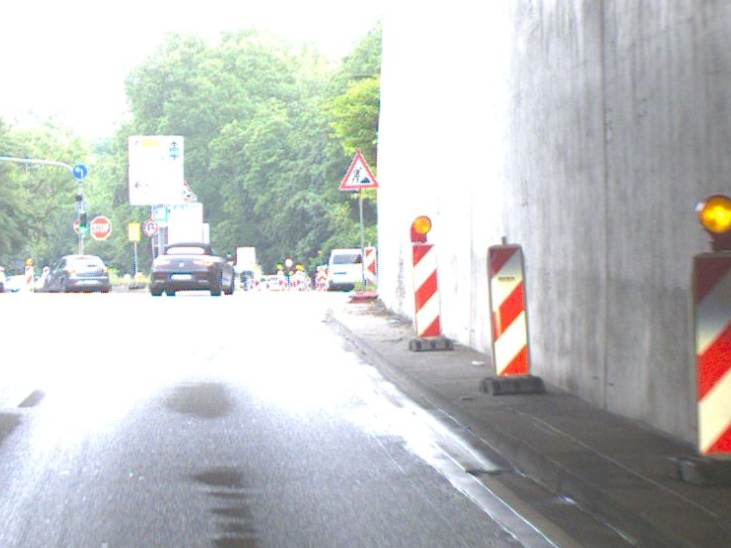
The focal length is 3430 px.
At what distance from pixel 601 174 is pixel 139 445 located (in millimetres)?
6040

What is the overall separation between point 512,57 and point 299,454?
47.6 feet

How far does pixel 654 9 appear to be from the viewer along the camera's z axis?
76.1 ft

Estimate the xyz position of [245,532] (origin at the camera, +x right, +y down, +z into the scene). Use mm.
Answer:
(-565, 1211, 16162)

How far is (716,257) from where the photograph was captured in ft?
68.4

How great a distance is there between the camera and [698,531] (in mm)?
14935

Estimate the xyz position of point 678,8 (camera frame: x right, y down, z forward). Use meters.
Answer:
(2.01, -1.70, 22.17)

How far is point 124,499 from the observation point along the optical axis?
18017 millimetres

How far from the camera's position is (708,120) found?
2091 centimetres

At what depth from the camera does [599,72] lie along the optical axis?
1061 inches

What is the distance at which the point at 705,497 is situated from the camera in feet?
53.9

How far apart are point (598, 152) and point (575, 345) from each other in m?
2.57

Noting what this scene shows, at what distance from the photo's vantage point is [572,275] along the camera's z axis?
96.4 feet

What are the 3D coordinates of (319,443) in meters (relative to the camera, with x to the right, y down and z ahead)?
(-0.30, 1.11, 22.52)

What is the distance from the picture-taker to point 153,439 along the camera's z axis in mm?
23026
